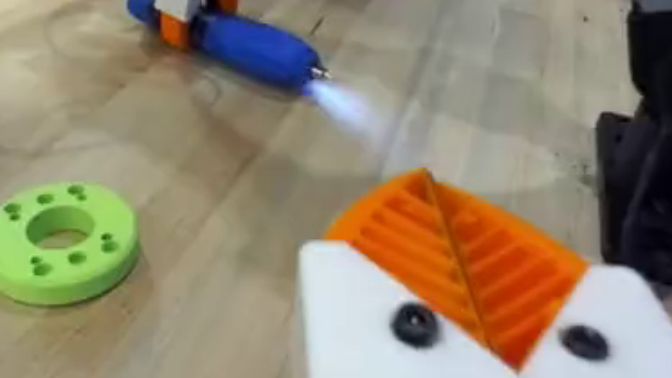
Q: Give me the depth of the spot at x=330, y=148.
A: Around 50.7 centimeters.
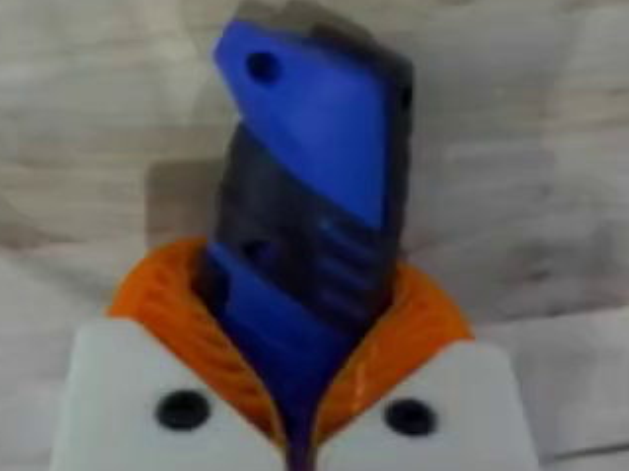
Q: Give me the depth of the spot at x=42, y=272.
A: Around 19.8 centimeters.
